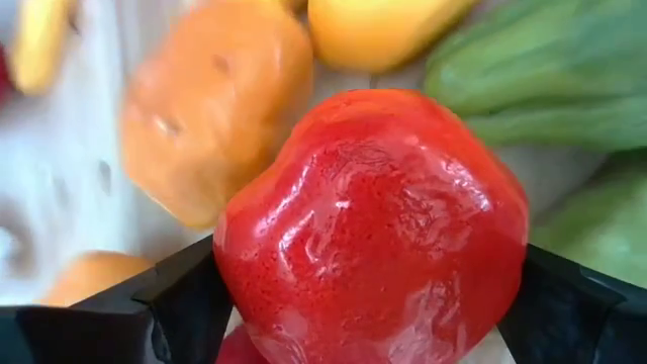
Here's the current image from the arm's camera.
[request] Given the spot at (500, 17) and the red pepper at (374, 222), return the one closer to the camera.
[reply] Looks like the red pepper at (374, 222).
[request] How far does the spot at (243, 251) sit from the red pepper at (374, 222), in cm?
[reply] The distance is about 3.1 cm.
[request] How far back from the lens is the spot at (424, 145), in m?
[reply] Approximately 0.067 m.
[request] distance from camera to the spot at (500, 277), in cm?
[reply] Approximately 7.3 cm.
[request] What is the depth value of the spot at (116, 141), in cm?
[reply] That's 16.6 cm.
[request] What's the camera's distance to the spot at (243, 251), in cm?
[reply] 7.5 cm from the camera.
